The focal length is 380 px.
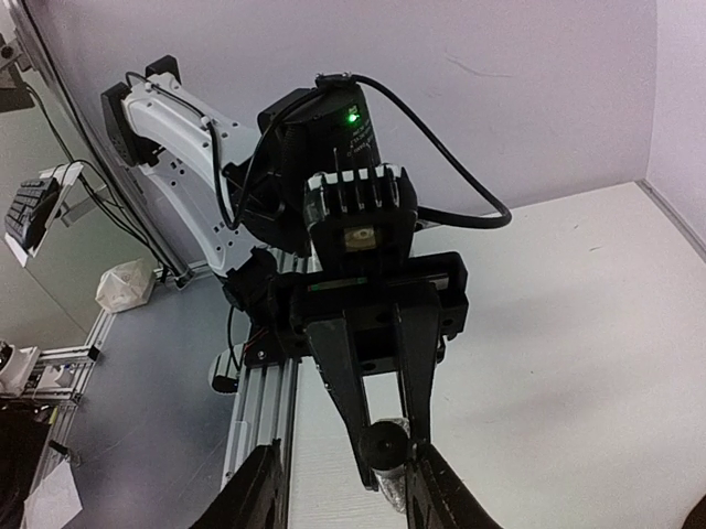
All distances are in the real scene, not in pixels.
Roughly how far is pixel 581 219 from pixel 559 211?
4.9 cm

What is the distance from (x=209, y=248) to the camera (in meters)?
0.49

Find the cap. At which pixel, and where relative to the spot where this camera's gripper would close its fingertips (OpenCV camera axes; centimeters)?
(386, 444), offset (1.4, 1.8, 4.1)

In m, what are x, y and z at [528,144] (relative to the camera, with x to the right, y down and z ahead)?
(0.334, -0.219, 0.612)

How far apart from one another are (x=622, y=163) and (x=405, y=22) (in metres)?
0.52

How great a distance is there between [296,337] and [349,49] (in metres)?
0.50

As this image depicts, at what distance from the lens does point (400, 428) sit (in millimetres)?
141

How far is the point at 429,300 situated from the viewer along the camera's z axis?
17.2 cm

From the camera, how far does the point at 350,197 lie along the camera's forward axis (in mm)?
115

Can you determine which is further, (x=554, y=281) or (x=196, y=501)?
(x=554, y=281)

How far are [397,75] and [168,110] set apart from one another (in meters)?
0.37

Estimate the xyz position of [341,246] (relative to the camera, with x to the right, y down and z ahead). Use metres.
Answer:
(-0.001, -0.008, 0.148)

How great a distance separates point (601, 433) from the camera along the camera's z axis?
0.35 metres

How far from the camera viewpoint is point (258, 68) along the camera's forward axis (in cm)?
53.8

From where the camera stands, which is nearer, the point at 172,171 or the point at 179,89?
the point at 179,89

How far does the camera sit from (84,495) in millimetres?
468

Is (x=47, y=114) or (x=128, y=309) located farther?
(x=128, y=309)

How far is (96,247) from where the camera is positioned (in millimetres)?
1286
